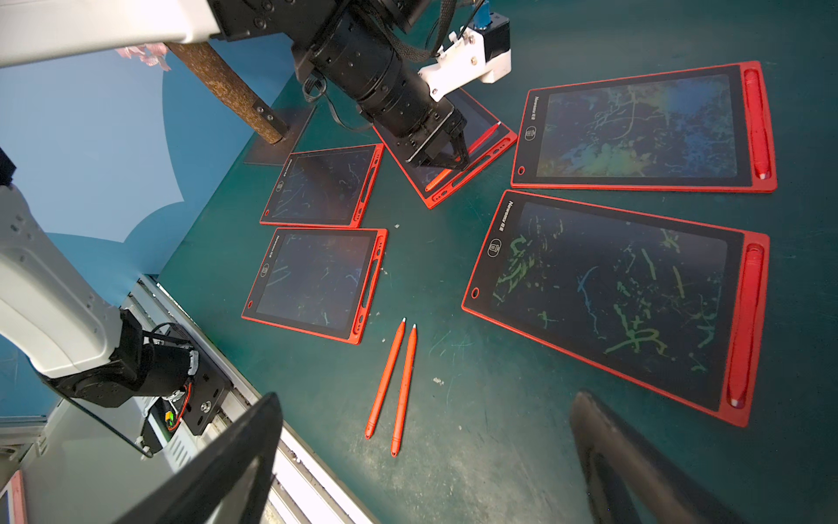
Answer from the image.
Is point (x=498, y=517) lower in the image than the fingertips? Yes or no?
yes
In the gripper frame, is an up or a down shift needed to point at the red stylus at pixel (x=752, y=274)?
down
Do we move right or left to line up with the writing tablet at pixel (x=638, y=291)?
right
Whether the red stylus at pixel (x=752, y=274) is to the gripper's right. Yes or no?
yes
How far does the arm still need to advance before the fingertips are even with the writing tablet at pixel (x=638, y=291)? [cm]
15.7 centimeters
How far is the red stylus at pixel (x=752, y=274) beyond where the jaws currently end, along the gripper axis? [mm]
142 millimeters
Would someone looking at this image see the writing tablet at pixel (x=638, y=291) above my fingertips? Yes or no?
yes
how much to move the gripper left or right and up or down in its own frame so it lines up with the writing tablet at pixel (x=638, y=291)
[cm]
19.4 centimeters to the right; 6.5 centimeters down
